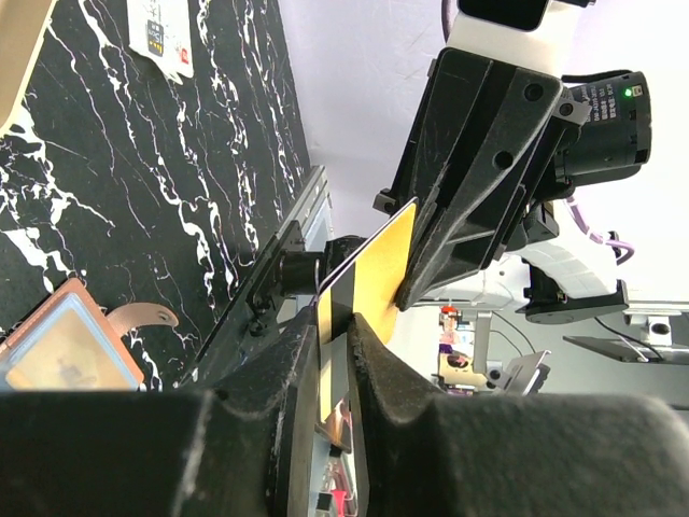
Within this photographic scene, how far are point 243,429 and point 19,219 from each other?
261 mm

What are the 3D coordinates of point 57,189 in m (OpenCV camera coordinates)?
(-0.175, -0.045, 0.262)

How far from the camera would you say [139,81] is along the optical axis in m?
0.333

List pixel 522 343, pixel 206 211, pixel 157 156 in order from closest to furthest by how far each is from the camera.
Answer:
pixel 157 156 → pixel 206 211 → pixel 522 343

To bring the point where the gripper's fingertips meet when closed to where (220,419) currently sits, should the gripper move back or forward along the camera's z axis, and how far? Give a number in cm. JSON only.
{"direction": "back", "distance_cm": 10.8}

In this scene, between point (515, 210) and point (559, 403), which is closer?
point (559, 403)

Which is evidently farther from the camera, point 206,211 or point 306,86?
point 306,86

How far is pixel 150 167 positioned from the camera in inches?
13.60

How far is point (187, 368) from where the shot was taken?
0.394 meters

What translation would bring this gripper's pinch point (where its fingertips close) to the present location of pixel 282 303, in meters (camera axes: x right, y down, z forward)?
(-0.075, 0.040, 0.451)

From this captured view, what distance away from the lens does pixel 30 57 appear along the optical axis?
20.1cm

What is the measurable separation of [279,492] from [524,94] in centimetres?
19.0

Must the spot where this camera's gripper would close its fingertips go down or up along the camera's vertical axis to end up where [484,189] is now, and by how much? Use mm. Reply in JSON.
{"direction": "up", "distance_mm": 51}

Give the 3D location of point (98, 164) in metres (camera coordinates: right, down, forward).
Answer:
(-0.167, -0.068, 0.294)

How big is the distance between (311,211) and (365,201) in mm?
135

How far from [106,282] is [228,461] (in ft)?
0.971

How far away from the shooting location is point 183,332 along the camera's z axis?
389mm

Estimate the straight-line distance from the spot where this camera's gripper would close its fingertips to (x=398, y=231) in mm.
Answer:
38

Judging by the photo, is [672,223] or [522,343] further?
[522,343]

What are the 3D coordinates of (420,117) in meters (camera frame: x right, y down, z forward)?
(0.041, -0.070, 0.207)

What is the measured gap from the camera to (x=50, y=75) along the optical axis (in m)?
0.257

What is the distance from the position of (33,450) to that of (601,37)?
0.732 meters

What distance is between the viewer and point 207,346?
43.2 centimetres

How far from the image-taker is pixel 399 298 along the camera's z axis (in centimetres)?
17.2

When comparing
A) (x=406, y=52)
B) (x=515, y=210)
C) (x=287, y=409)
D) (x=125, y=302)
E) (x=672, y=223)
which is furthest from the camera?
(x=672, y=223)

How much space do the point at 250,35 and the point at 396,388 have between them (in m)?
0.557

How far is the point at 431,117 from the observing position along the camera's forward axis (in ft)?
0.654
